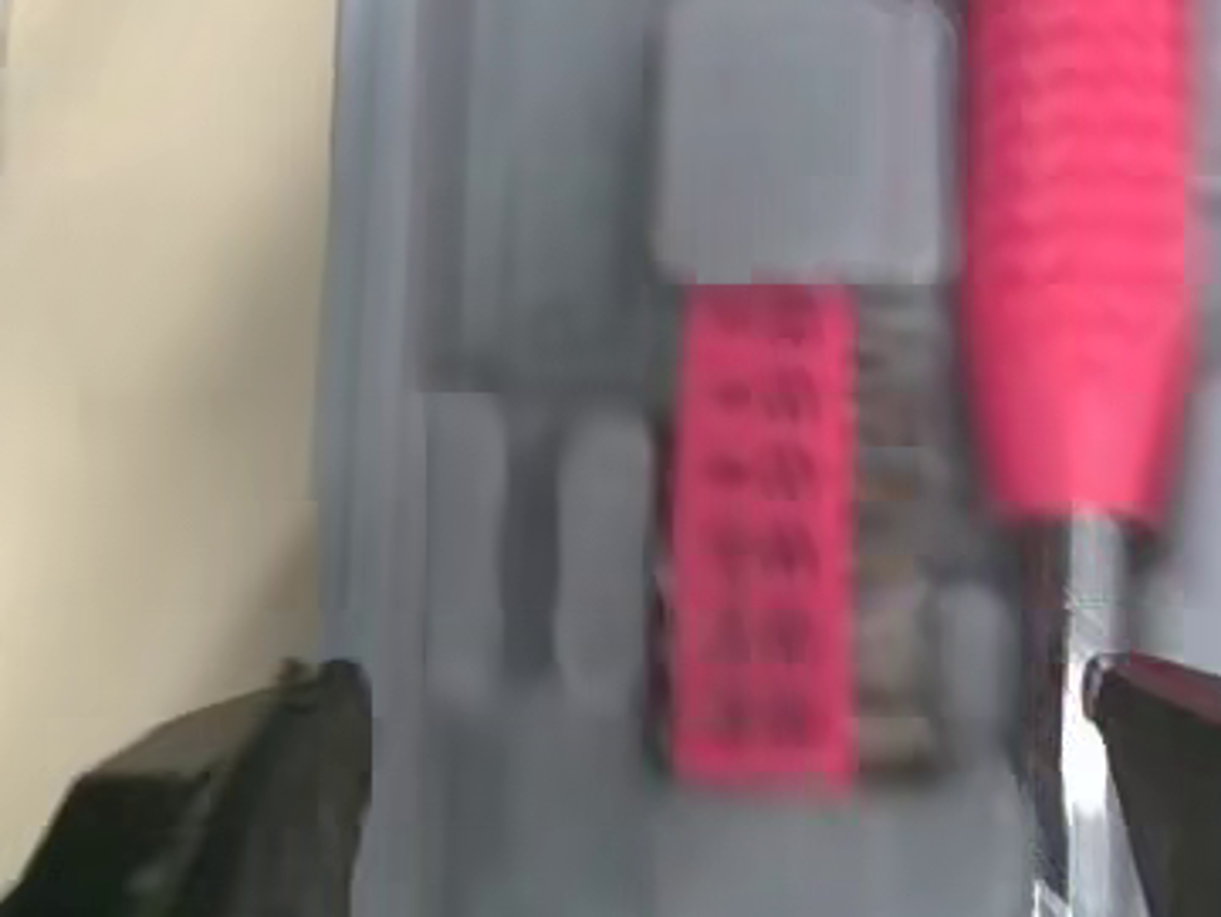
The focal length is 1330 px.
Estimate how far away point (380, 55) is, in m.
0.139
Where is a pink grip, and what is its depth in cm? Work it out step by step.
Location: (1084, 248)
Edge pixels: (964, 129), (1190, 132)
Size in pixels = √((1190 − 964)² + (132 − 129)²) = 226 px
Actual size ≈ 2.1 cm
Distance = focal length × actual size ÷ size in pixels = 1330 × 2.1 ÷ 226 = 12.4 cm
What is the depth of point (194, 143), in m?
0.153
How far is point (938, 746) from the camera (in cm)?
12.8
